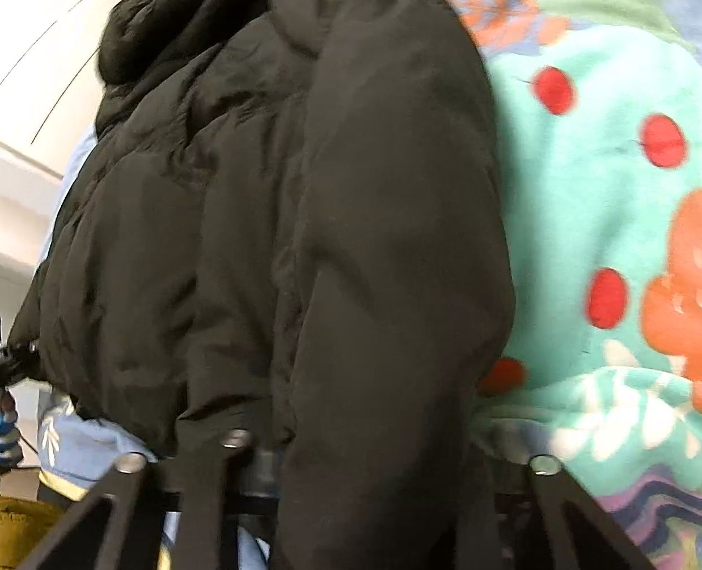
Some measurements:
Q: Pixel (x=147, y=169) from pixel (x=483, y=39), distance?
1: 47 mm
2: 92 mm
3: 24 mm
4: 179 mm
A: 4
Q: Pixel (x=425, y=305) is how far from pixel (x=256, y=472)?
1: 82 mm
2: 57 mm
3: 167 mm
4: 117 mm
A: 2
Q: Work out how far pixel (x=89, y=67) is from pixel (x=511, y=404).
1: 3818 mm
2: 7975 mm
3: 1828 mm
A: 3
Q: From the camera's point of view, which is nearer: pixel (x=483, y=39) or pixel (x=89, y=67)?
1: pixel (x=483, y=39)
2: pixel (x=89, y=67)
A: 1
